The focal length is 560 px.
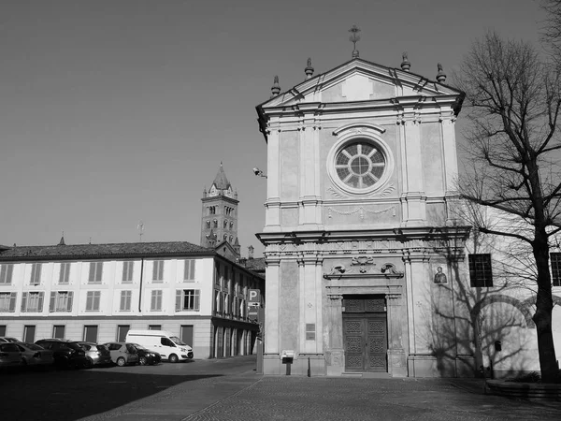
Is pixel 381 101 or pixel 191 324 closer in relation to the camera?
pixel 381 101

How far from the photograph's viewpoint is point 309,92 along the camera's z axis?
27.1 m

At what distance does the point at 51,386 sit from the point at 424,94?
19.6m

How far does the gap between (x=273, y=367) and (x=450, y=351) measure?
7446mm

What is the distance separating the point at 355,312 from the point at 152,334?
19.9 meters

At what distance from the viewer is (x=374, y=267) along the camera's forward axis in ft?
80.4

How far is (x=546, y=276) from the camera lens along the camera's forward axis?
17.2 meters

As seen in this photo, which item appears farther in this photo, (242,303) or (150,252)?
(242,303)

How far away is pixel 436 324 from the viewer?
2353 cm

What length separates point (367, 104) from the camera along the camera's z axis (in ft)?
86.3

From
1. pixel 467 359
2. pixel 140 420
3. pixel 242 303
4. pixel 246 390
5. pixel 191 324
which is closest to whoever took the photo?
pixel 140 420

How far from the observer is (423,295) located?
78.3 feet

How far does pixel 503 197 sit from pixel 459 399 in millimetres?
6371

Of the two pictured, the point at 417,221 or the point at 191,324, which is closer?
the point at 417,221

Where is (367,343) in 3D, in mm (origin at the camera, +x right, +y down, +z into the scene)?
(3771, 5748, 24156)

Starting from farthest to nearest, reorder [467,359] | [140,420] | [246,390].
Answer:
[467,359], [246,390], [140,420]

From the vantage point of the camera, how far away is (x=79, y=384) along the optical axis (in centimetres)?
2025

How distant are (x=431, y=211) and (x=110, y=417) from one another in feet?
55.3

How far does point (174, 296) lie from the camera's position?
4641cm

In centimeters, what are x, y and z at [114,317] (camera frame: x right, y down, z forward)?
(-1375, 887, 4641)

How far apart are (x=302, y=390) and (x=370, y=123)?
1329 cm

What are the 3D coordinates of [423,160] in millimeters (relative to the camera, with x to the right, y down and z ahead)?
(6461, -2267, 25375)

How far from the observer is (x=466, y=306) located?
23703mm
